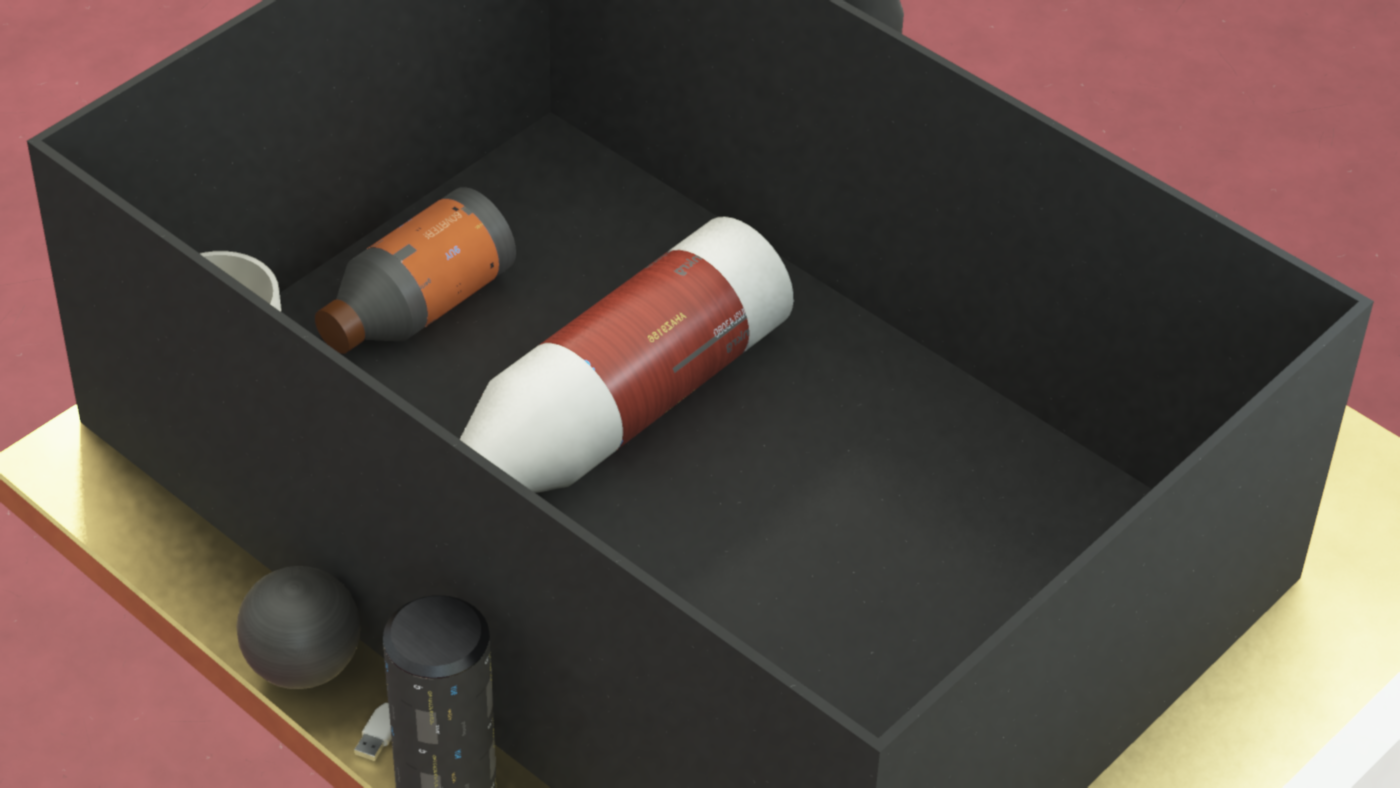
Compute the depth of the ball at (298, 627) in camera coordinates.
1.54 m.
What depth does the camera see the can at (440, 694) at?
1.44 m.
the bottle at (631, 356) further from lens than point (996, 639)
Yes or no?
Yes.
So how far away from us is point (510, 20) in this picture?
1.84 m.
